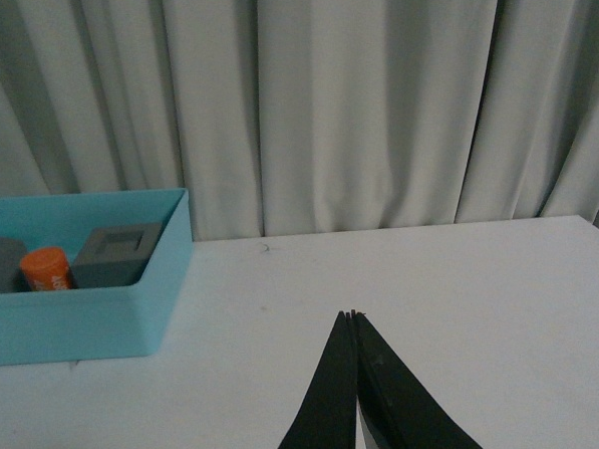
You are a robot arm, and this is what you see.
How far from the camera would you say point (58, 69) is? A rough figure will do. Reply in plain English. In this image, the depth of point (58, 69) is roughly 50 centimeters.
point (28, 25) or point (121, 203) nearer to camera
Reply in plain English. Of point (28, 25) and point (121, 203), the lower depth value goes to point (28, 25).
Does the camera see point (539, 232) at a greater distance than point (347, 284)? (Y/N) Y.
Which is nearer to the camera, would you say: point (482, 398) or point (104, 150)? Reply in plain English. Depth-wise, of point (482, 398) and point (104, 150), the nearer is point (482, 398).
